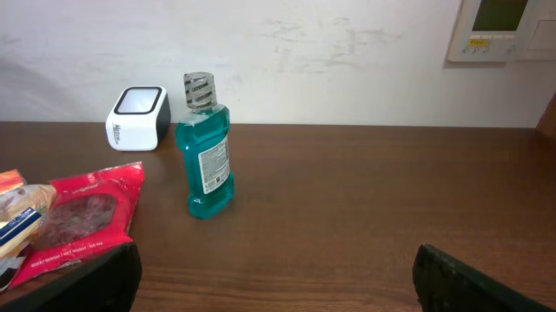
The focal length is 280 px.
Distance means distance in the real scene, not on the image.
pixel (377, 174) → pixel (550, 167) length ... 303 mm.
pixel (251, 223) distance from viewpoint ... 354 mm.
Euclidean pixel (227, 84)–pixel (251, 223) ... 343 mm.
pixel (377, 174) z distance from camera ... 452 mm.
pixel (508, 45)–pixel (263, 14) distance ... 470 mm.
